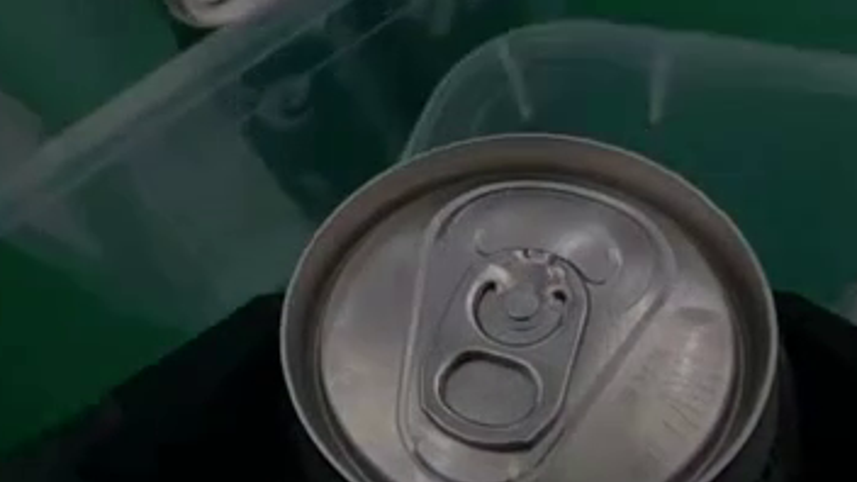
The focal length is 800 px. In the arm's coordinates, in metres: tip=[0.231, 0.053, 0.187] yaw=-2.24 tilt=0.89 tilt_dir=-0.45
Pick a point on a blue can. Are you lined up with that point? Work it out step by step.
Blue can: at (522, 342)
Going straight down, the gripper lands at: (513, 319)
Gap right in the image ≈ 0.004 m
Gap up in the image ≈ -0.010 m
Image right, in the arm's axes = (cos(yaw), sin(yaw)) = (cos(-2.24), sin(-2.24)) = (-0.620, -0.784)
Image up, in the arm's axes = (-sin(yaw), cos(yaw)) = (0.784, -0.620)
Move = gap right × image right + gap up × image up = 0.004 × (-0.620, -0.784) + (-0.010) × (0.784, -0.620) = (-0.010, 0.003) m
New position = tip + move = (0.231, 0.053) + (-0.010, 0.003) = (0.221, 0.056) m
Distance to move = √((-0.010)² + 0.003²) = 0.010 m
Lined up (within 0.02 m)? 0.010 < 0.02, so yes
